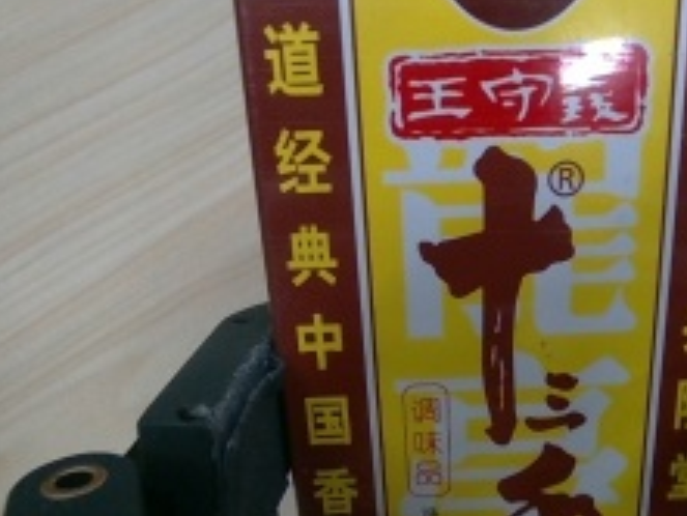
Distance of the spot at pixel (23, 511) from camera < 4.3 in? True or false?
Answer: True
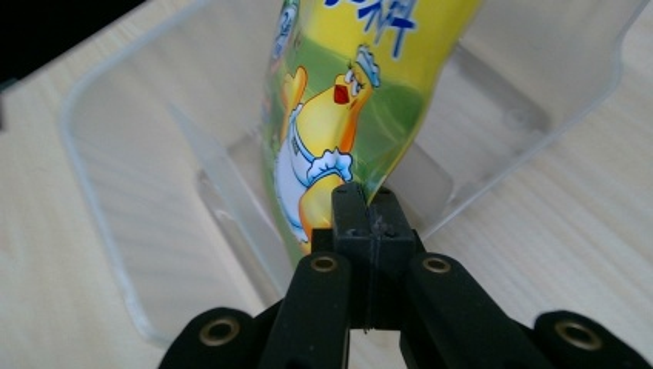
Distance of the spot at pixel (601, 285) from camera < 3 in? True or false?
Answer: False
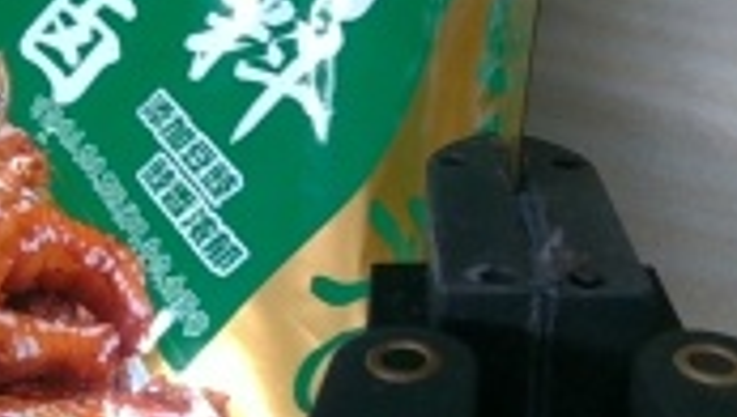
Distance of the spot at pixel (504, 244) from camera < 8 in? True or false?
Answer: True
